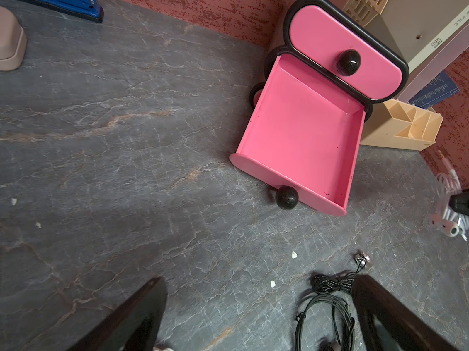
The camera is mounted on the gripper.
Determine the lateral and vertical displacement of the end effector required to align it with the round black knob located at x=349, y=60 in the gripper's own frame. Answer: 11.6cm right, 9.6cm up
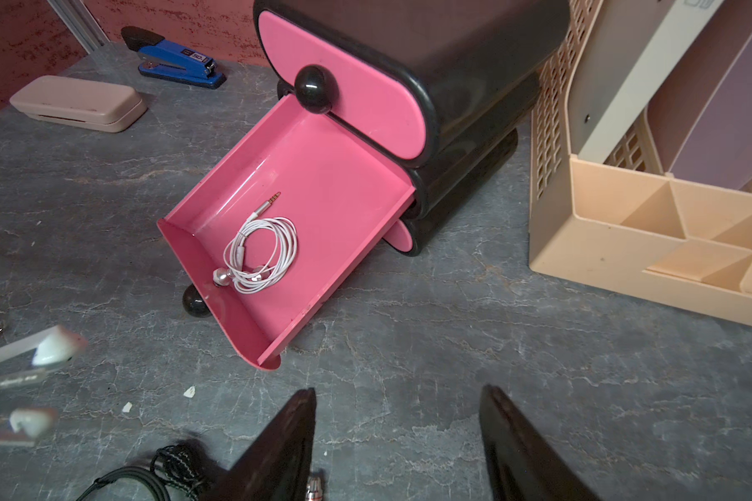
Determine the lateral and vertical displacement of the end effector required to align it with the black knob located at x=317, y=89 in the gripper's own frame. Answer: 5.5cm left, 9.1cm up
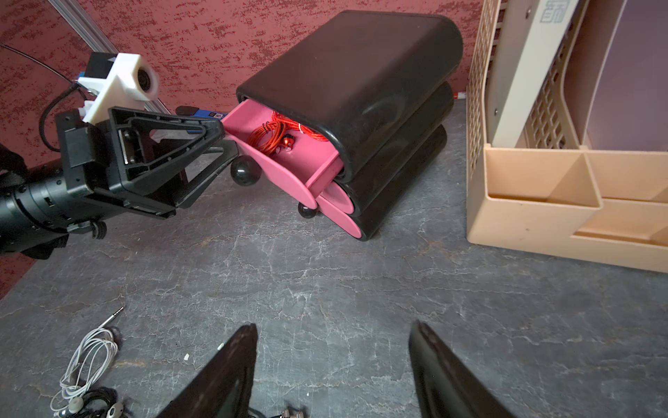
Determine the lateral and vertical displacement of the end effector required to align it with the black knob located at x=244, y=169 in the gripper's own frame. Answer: 9.2cm left, 0.9cm up
